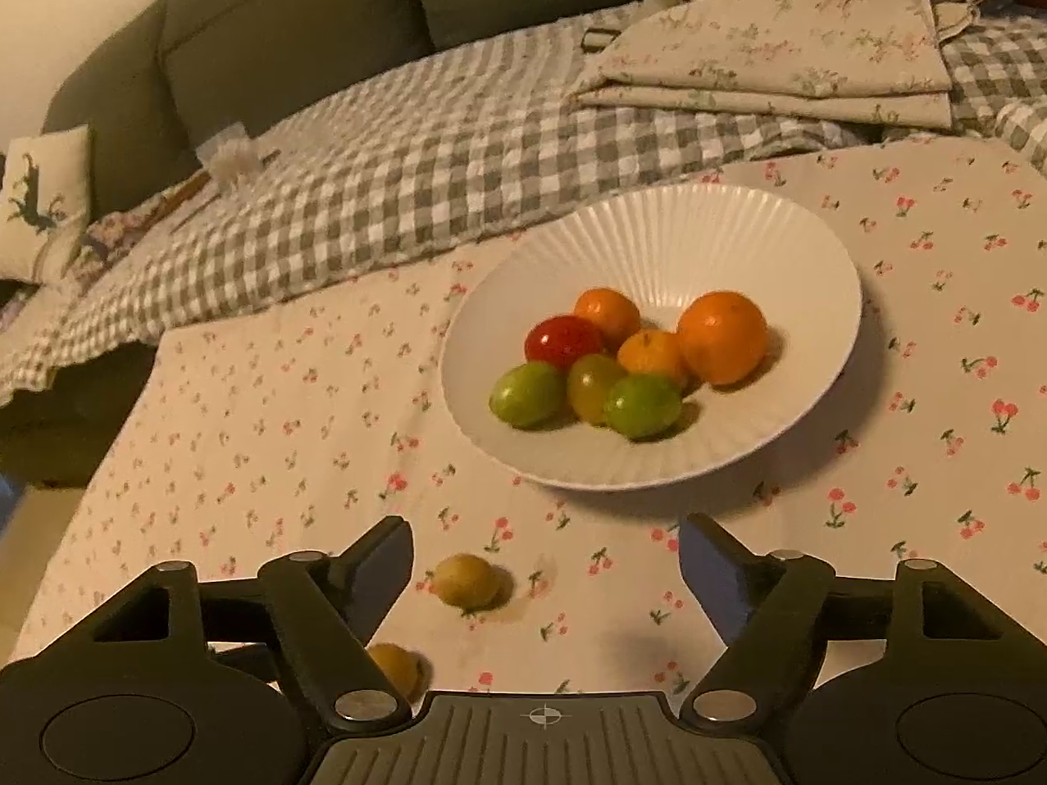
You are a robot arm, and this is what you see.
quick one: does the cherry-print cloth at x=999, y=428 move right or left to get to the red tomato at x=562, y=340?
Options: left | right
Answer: left
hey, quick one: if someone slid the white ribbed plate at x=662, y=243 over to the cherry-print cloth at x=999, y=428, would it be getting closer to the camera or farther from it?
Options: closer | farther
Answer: closer
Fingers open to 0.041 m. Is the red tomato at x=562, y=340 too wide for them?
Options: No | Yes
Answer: No
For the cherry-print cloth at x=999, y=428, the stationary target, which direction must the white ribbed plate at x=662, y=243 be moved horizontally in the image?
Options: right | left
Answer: right
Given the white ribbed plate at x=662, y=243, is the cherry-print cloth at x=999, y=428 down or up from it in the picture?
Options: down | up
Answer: down
